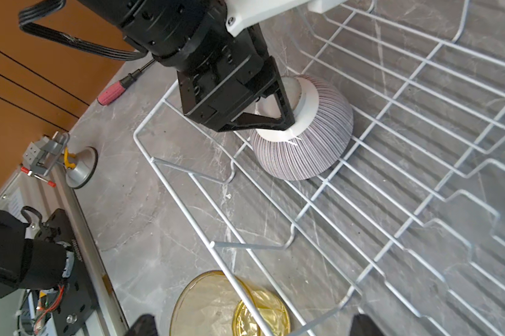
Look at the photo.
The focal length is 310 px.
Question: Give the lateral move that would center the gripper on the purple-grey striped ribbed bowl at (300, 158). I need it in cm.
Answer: right by 4.4 cm

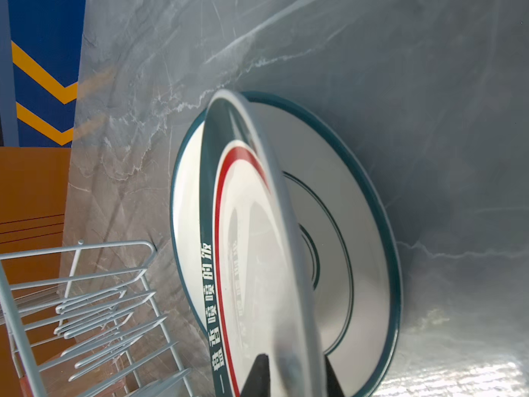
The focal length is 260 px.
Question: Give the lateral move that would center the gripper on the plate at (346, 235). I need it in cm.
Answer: right by 2.6 cm

